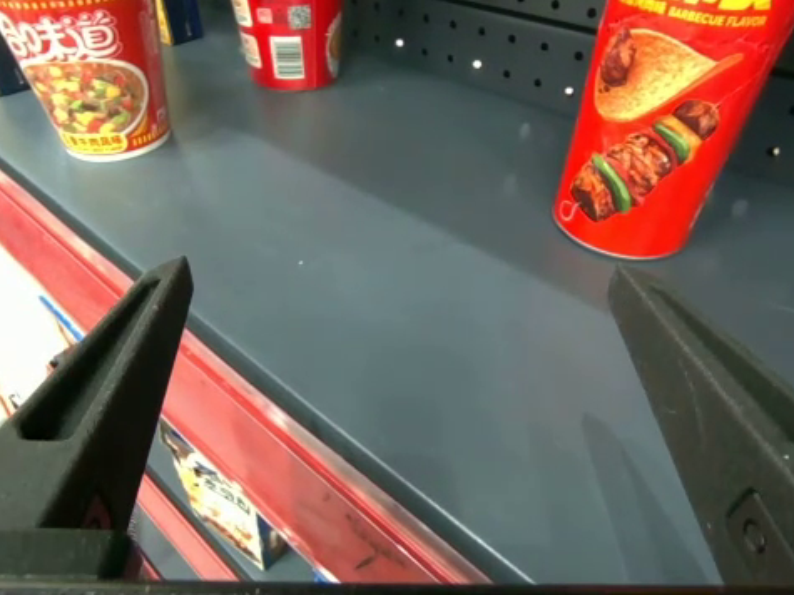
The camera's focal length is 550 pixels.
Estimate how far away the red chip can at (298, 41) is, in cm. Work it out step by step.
Actual span: about 6.6 cm
Opposite edges: (241, 41), (340, 41)
Apparent span = 340 - 241 = 99 px
Depth = focal length * actual span / apparent span = 550 * 6.6 / 99 = 36.7 cm
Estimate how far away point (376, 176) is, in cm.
29.1
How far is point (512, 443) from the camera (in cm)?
18.0
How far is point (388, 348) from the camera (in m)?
0.207
